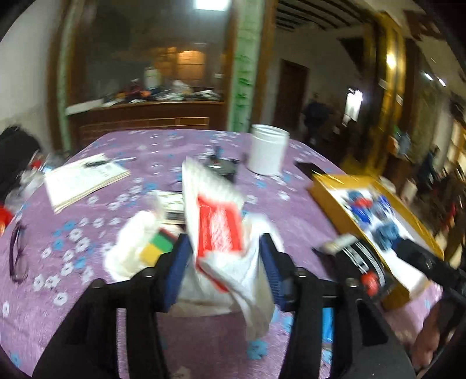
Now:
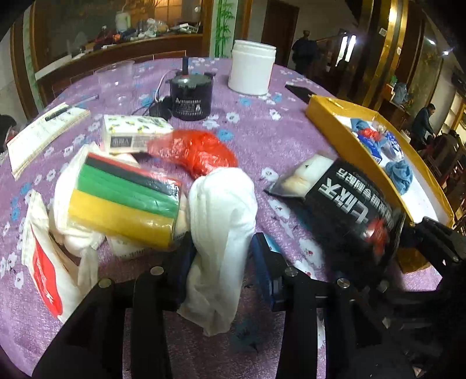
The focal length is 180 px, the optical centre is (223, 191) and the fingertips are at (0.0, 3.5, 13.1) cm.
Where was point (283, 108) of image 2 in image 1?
[291, 188]
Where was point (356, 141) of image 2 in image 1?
[346, 214]
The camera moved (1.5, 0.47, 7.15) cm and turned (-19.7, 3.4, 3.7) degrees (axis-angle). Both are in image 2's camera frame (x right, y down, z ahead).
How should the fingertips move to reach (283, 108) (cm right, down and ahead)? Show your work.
In image 1: (291, 188)
Lens distortion: too large to triangulate
Depth ≈ 28.0 cm
Right of the camera ≈ 10.6 cm
Down from the camera ≈ -14.5 cm
Offset = (right, down, depth) - fingertips = (10.6, -14.5, 28.0) - (0.0, 3.5, 13.1) = (10.6, -18.0, 14.9) cm
Between the fingers? no
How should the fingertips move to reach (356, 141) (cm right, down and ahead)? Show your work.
In image 1: (346, 214)
Lens distortion: too large to triangulate
Depth ≈ 17.6 cm
Right of the camera ≈ 16.8 cm
Down from the camera ≈ -6.3 cm
Offset = (right, down, depth) - fingertips = (16.8, -6.3, 17.6) - (0.0, 3.5, 13.1) = (16.8, -9.8, 4.5) cm
Between the fingers? no
